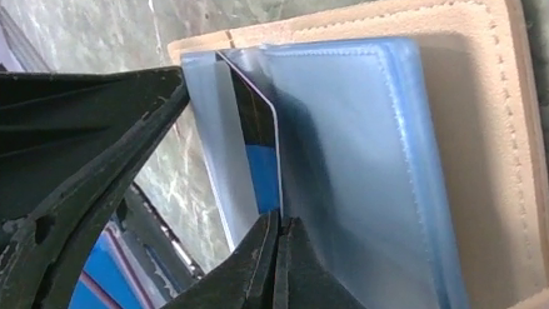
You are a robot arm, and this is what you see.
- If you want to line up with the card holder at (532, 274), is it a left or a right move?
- Right
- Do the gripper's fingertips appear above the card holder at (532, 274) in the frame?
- Yes
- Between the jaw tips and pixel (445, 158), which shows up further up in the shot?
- Pixel (445, 158)
